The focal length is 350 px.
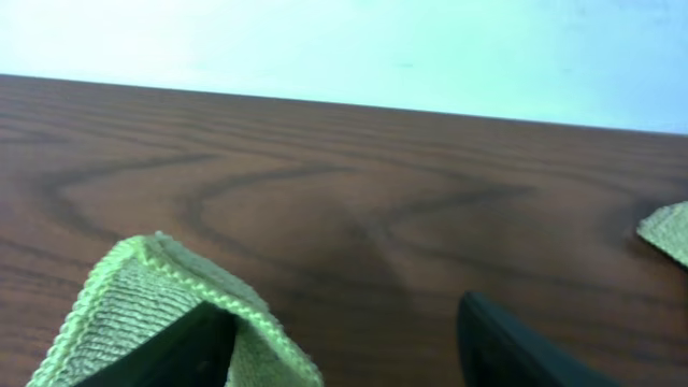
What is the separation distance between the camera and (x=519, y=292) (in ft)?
0.56

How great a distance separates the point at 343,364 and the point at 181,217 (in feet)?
0.40

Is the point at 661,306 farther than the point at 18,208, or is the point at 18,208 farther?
the point at 18,208

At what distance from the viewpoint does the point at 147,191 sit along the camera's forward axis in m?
0.21

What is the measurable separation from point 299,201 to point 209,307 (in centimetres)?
12.4

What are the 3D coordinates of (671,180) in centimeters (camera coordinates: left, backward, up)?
(-20.7, -21.6, 0.7)

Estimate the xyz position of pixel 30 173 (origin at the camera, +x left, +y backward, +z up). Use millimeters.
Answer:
(198, -220, 12)

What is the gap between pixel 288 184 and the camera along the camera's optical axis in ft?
0.70

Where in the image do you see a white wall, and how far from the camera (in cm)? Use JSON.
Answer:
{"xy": [344, 43], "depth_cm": 25.2}

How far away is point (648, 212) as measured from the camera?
201mm

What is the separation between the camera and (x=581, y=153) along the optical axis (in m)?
0.23

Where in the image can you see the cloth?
(140, 301)

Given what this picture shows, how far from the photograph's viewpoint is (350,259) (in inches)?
7.19

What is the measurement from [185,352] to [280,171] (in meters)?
0.16

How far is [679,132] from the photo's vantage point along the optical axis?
0.818 feet

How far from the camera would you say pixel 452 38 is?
0.24 meters

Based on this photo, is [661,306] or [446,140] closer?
[661,306]

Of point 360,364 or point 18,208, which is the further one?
point 18,208

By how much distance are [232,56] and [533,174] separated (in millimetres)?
231
